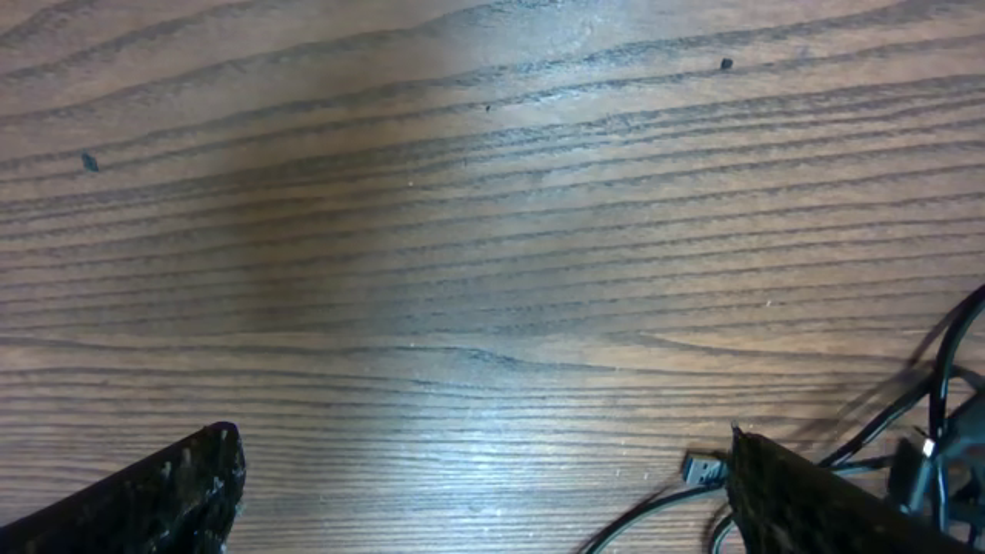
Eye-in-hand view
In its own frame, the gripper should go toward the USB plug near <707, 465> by 0.092 m to the right and 0.095 m down.
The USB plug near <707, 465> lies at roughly 0.214 m from the camera.
